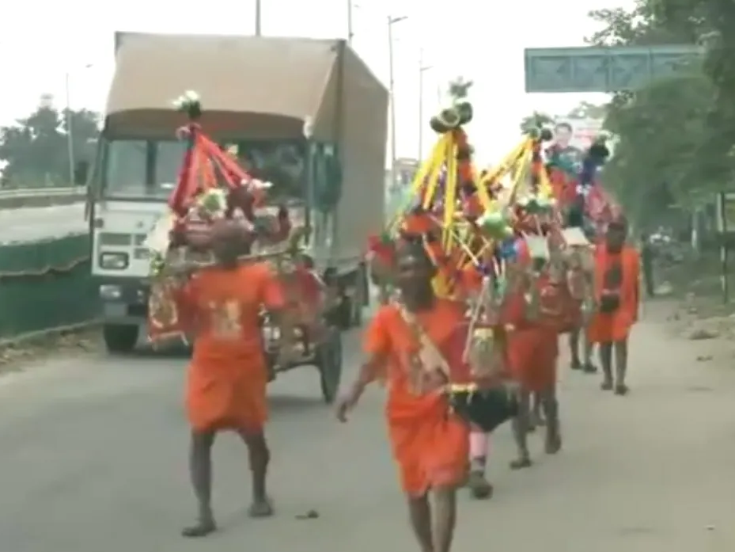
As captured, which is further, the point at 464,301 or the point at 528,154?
the point at 528,154

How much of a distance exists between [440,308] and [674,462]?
519cm

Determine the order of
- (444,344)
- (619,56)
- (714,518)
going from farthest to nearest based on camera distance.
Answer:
(619,56)
(714,518)
(444,344)

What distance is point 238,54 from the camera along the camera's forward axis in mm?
23730

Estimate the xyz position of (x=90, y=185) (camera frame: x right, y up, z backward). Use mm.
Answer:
(-3238, 1055, -23533)

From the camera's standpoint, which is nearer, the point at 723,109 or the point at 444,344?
the point at 444,344

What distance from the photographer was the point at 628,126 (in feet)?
153

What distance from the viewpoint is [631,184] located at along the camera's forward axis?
4895 centimetres

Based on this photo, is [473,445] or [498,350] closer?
[498,350]

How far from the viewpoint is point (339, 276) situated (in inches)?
1033

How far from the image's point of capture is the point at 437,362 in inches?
338

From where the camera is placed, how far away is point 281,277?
46.1 ft

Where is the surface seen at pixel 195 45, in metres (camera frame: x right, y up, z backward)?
(-2.05, 2.74, -23.97)

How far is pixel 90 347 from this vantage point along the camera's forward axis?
25237 millimetres

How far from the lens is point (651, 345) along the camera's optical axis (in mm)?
26667

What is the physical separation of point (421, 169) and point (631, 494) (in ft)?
8.89

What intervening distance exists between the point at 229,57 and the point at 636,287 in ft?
24.0

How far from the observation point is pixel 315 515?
1100cm

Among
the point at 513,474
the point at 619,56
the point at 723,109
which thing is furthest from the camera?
the point at 619,56

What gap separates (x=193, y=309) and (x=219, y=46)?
13930 mm

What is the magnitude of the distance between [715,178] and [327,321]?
20.0 m

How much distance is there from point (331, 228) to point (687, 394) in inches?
291

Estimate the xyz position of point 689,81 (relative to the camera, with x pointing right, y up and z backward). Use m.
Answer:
(7.30, 4.39, -45.41)
